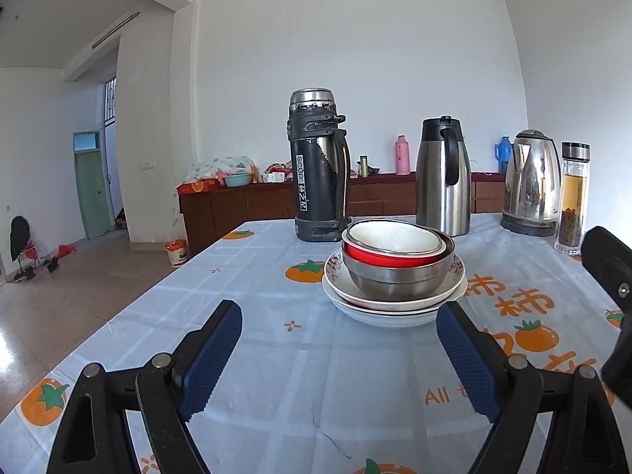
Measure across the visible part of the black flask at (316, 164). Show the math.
Physical size ≈ 12.4 cm
Edges: (291, 167), (350, 162)
Apparent size = sqrt((350 - 291)^2 + (167 - 162)^2) = 59 px
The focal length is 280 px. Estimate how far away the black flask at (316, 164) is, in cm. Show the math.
Depth = focal length * physical size / apparent size = 280 * 12.4 / 59 = 58.8 cm
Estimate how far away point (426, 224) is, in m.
0.582
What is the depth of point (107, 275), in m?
2.322
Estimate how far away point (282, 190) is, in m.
2.296
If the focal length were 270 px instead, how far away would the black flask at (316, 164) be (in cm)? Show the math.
Depth = focal length * physical size / apparent size = 270 * 12.4 / 59 = 56.7 cm
